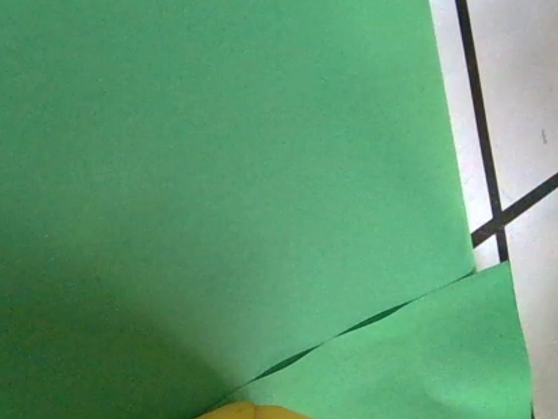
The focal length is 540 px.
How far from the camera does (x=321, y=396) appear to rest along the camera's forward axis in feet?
0.337

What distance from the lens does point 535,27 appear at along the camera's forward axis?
13.8 centimetres

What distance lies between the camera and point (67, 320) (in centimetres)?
7.3

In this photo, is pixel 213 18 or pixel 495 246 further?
pixel 495 246

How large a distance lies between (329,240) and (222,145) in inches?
1.13

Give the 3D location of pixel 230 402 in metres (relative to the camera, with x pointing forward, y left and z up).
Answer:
(0.090, 0.008, -0.033)

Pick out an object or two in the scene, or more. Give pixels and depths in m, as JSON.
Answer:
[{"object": "sheet", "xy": [149, 153], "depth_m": 0.079}]

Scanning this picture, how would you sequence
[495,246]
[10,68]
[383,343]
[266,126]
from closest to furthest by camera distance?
[10,68] < [266,126] < [383,343] < [495,246]

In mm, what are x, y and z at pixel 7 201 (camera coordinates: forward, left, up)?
(68, 35, 1)

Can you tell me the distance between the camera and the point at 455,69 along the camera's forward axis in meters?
0.121

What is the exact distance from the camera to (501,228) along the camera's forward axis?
13.6 cm

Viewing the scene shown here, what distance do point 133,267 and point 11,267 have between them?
1.7 cm

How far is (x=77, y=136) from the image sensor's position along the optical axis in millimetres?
73

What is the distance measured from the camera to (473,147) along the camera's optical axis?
127mm

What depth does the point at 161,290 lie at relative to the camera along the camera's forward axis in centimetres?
8.2

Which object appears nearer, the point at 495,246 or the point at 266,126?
the point at 266,126

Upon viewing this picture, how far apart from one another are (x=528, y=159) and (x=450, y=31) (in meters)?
0.043
